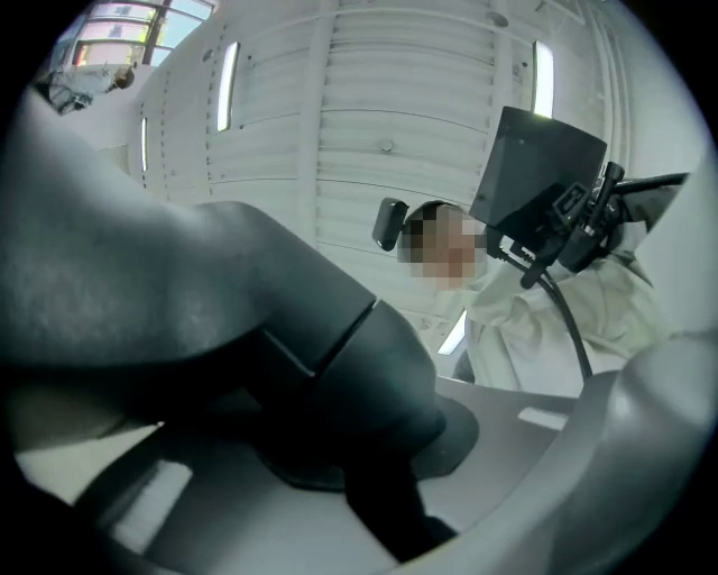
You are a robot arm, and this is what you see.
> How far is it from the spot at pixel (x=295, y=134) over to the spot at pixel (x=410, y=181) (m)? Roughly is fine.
1.3 m
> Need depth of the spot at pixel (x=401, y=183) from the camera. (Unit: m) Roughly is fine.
1.4 m
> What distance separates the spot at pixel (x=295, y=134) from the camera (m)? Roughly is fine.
1.3 m
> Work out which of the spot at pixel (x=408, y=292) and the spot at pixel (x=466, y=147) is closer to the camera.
the spot at pixel (x=466, y=147)
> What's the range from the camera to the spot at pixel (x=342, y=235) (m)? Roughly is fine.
1.9 m
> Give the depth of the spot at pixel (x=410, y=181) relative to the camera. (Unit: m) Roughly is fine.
1.4 m
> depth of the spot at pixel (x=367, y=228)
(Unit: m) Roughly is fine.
1.8 m
